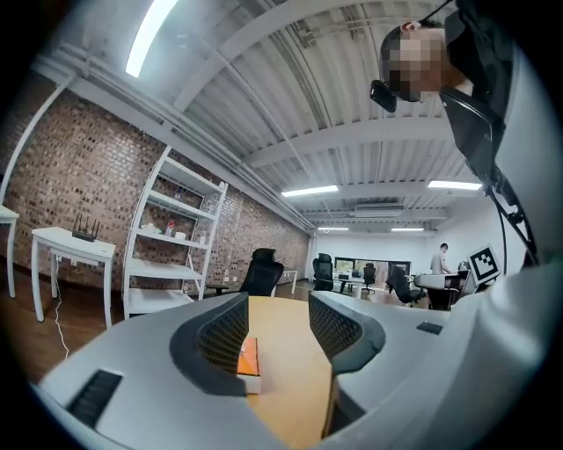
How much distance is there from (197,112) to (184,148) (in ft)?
2.232

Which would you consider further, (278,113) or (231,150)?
(231,150)

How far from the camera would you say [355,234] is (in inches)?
209.75

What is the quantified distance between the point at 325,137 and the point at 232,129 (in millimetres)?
1585

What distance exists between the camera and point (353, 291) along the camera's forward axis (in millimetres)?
4398

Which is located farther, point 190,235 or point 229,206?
point 229,206

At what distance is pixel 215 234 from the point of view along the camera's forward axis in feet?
8.190

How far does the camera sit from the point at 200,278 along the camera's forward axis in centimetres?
157.5

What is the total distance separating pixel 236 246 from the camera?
2922mm

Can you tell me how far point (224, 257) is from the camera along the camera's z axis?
8.696 feet

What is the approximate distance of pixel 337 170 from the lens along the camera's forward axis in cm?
264.4

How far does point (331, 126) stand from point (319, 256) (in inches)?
86.31

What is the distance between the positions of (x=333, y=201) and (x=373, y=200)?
1215 mm

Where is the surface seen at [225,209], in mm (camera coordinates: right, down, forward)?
(-1173, -324, 2713)

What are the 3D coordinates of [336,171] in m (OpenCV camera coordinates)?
(1.208, -1.157, 2.680)

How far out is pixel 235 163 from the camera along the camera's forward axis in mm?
2392

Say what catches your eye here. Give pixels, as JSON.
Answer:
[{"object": "box", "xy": [249, 359]}]

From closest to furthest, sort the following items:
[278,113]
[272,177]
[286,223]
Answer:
[278,113], [272,177], [286,223]
